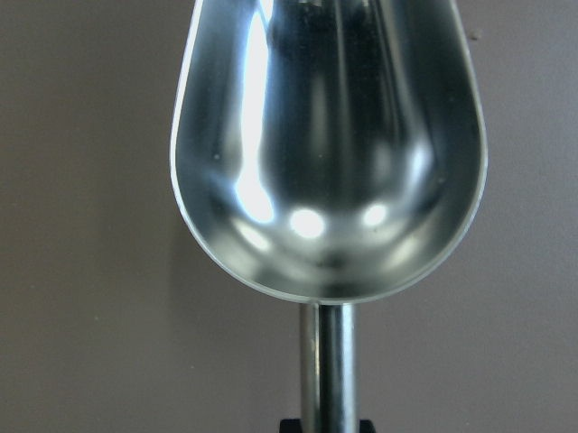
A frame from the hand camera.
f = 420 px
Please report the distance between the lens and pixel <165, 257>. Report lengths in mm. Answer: 230 millimetres.
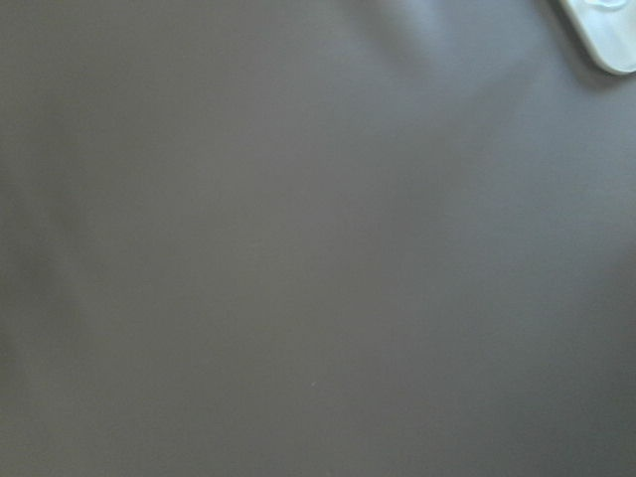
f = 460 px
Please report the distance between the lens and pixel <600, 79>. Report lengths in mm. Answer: 483 millimetres.
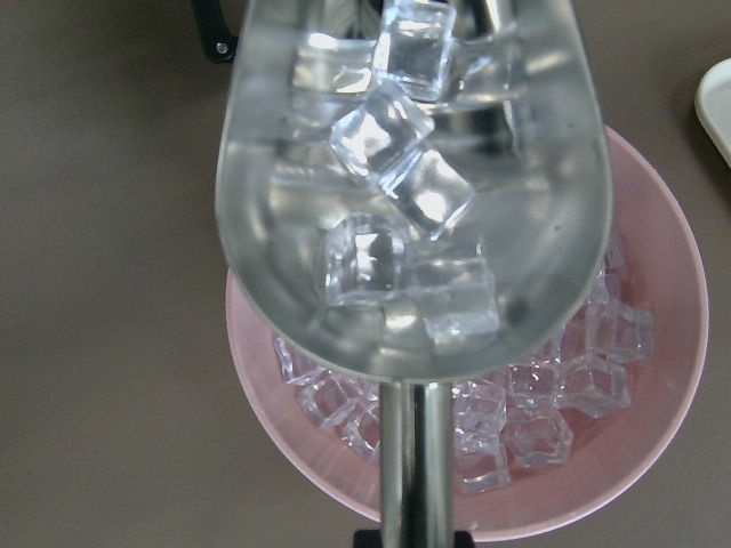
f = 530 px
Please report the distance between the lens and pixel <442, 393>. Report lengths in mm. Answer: 123 millimetres.
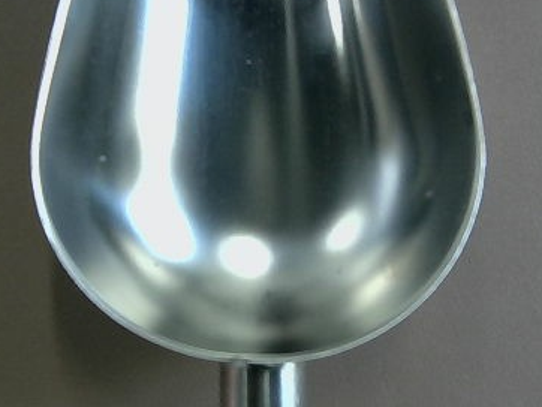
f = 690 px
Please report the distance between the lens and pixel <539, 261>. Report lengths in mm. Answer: 191 millimetres.
